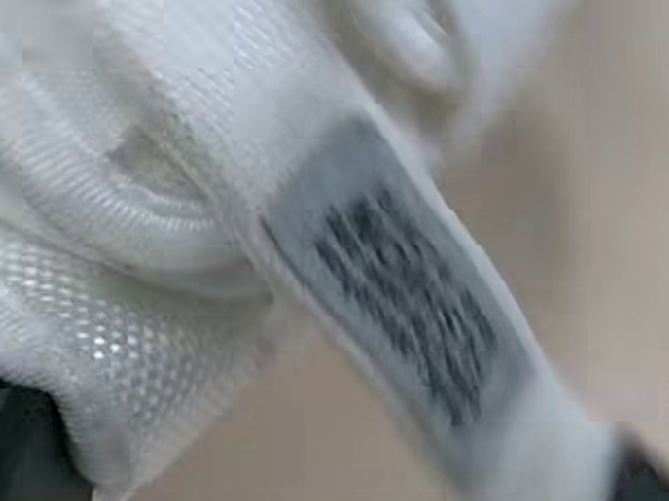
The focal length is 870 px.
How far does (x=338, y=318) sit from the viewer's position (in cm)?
8.5

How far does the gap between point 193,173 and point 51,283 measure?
0.057 ft

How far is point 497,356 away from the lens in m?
0.094

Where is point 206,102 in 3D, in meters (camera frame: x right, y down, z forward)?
(-0.011, -0.013, 0.078)

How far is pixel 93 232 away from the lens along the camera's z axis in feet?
0.265

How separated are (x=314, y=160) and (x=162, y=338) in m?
0.023

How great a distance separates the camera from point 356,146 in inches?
3.34

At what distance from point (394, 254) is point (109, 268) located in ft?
0.092

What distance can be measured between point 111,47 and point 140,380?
0.103ft

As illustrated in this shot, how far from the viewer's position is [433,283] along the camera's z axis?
8.8 cm

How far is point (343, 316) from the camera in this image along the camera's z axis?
8.5 centimetres

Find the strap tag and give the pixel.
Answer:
(405,283)

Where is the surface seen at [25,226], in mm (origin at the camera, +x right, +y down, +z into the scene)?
(-29, -2, 81)

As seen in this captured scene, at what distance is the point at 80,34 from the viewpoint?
0.249ft

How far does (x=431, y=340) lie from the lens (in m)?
0.088
